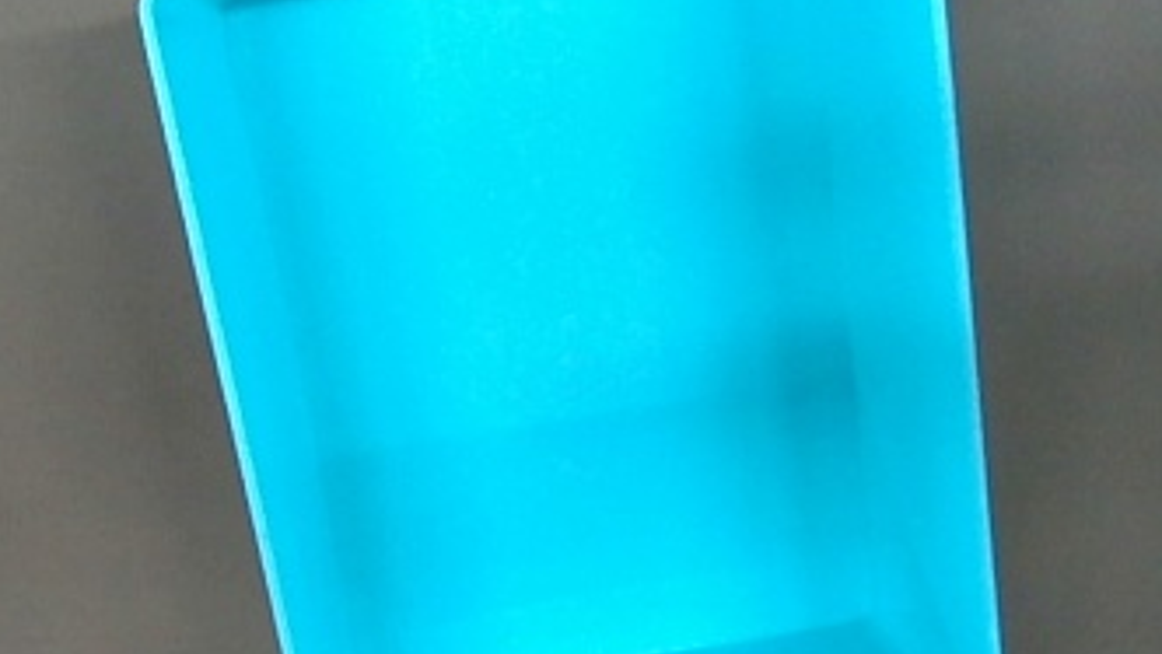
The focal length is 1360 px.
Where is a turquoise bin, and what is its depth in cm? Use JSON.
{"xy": [568, 183], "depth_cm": 45.7}
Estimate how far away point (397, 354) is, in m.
0.469
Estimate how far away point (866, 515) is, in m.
0.477
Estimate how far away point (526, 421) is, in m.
0.477
